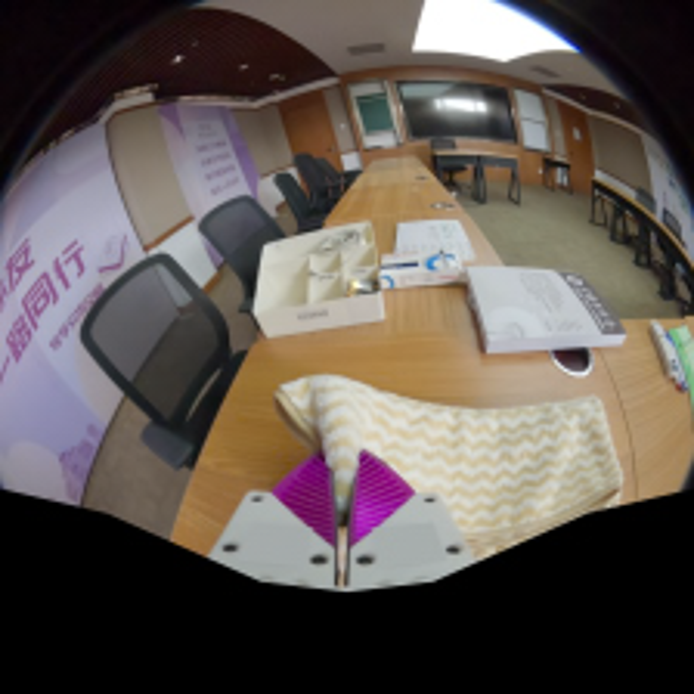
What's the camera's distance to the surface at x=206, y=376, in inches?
35.2
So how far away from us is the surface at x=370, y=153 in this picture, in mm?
4260
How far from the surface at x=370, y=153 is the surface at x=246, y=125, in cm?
242.9
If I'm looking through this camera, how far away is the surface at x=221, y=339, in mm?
941
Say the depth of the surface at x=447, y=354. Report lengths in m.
0.357
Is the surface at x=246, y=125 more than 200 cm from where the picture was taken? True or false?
true
